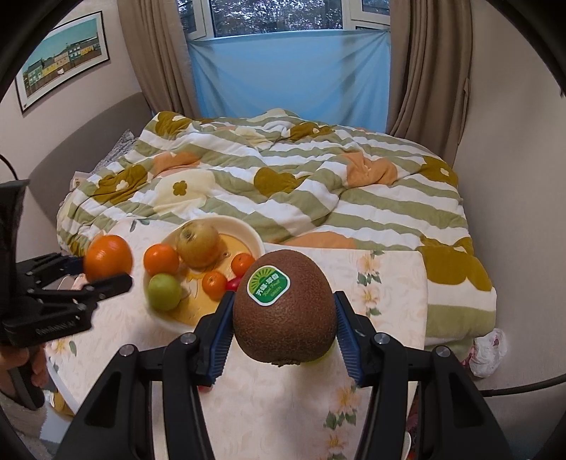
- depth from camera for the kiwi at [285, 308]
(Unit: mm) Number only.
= 89
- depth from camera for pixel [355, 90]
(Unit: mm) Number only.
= 1041
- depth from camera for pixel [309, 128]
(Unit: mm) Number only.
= 993
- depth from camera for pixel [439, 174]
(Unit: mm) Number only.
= 721
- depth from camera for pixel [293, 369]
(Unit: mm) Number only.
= 228
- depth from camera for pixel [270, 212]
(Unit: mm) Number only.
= 580
